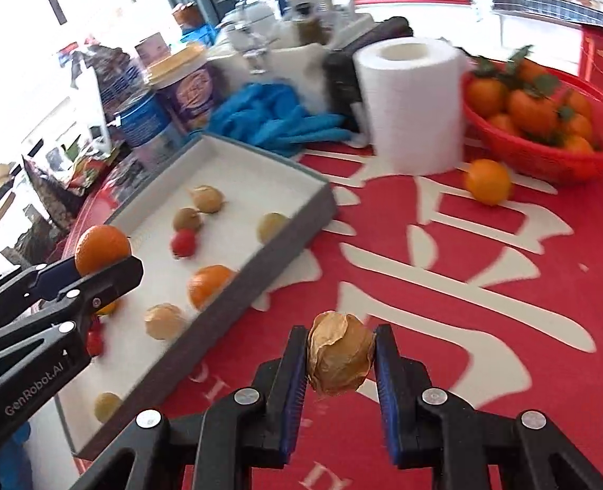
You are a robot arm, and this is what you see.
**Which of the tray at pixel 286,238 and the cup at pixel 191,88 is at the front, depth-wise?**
the tray

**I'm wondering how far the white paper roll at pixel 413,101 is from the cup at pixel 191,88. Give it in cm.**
25.9 cm

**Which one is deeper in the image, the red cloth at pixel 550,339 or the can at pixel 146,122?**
the can

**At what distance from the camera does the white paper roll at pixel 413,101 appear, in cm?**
20.5 cm

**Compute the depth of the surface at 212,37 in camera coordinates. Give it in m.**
1.831 m

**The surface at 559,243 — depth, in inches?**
6.9 in

